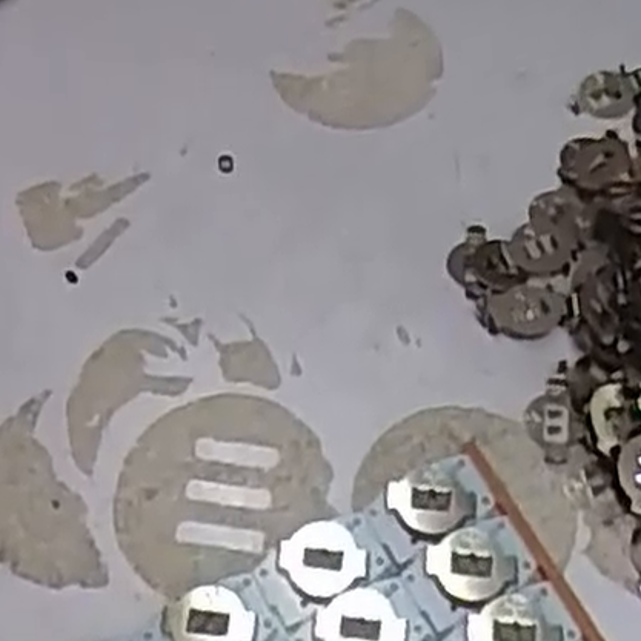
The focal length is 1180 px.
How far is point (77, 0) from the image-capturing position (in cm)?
38.4

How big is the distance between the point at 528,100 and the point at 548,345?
0.080 metres

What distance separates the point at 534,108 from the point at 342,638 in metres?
0.163

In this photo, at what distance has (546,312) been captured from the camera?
0.316 meters

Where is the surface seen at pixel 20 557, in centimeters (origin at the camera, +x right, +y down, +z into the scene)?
(-7.3, 5.7, 29.4)

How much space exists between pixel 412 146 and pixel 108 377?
0.111 meters

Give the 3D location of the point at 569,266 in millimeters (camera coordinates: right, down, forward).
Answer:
(68, -15, 321)

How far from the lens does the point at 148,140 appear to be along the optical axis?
0.350 metres

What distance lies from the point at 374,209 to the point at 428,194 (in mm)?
16

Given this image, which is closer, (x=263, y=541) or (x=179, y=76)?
(x=263, y=541)

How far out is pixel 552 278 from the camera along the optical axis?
0.321 meters

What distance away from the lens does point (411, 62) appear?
0.360m

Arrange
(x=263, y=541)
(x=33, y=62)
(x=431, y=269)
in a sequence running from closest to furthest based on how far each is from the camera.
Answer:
1. (x=263, y=541)
2. (x=431, y=269)
3. (x=33, y=62)

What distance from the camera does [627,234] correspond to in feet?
1.050

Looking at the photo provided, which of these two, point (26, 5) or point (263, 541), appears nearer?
point (263, 541)

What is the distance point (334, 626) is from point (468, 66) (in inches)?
6.90

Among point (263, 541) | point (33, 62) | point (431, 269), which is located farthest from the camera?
point (33, 62)

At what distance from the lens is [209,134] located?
352mm

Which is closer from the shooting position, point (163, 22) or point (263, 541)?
point (263, 541)

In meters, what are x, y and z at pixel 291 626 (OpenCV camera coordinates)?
(-0.007, 0.070, 0.280)

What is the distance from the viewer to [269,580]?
28.5cm

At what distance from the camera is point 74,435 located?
0.311 meters
